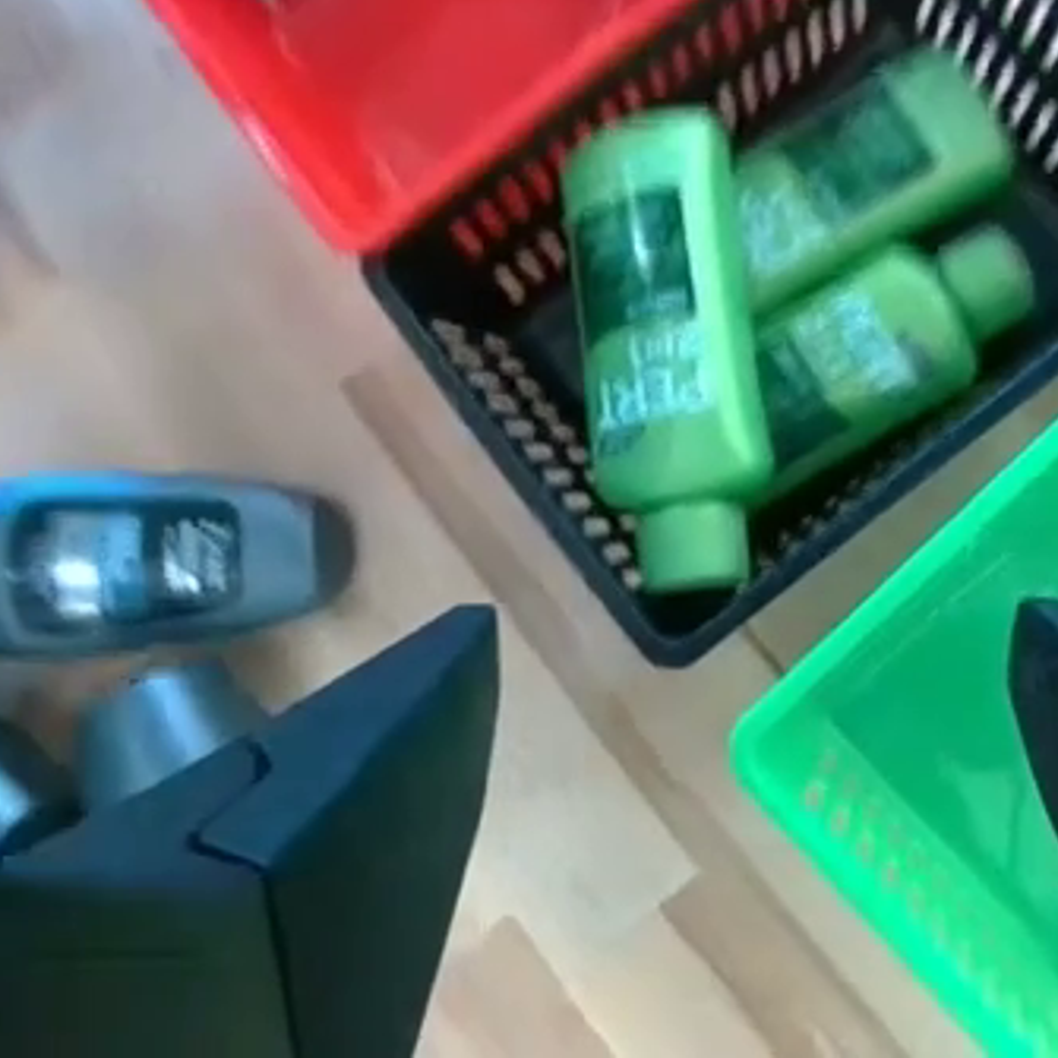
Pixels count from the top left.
how long the green bottle seen at [661, 270] is?
=> Around 9.8 cm
How wide is the green bottle seen at [661, 270] where the fingers would close on it?
=> Around 3.4 cm
Work out how far the green bottle seen at [661, 270] is from the camera's viewpoint.
=> Around 20.8 cm
